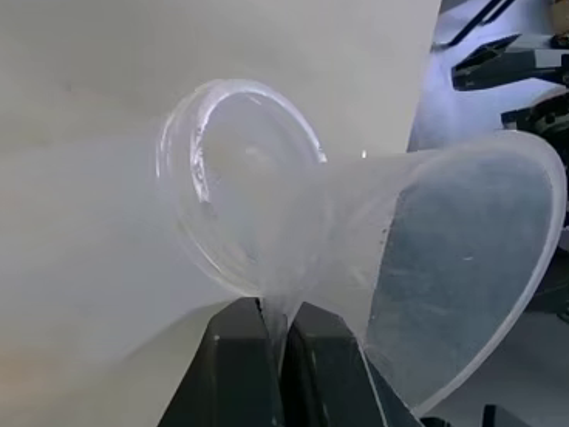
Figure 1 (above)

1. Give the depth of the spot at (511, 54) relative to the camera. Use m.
0.274
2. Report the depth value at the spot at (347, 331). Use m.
0.079
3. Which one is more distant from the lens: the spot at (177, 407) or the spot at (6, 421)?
spot at (6, 421)
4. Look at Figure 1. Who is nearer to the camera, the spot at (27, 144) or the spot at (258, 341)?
spot at (258, 341)
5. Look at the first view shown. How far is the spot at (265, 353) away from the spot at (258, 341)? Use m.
0.003
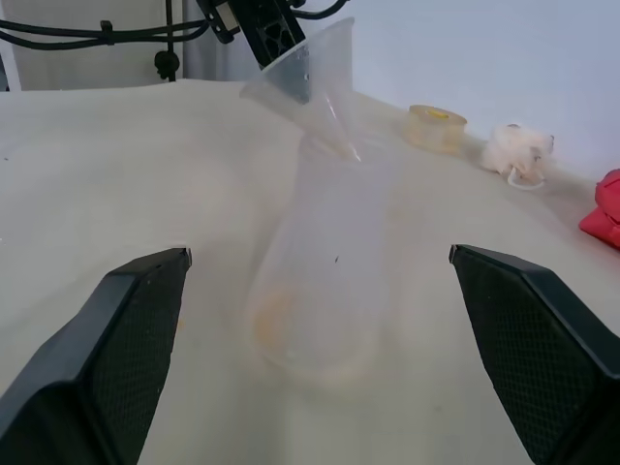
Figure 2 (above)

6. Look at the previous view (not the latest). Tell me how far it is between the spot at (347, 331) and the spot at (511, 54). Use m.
0.228
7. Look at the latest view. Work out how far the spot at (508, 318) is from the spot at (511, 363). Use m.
0.009
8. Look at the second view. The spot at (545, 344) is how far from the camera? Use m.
0.065
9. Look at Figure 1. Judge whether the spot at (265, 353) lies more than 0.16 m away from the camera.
no
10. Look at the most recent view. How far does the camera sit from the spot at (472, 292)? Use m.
0.092
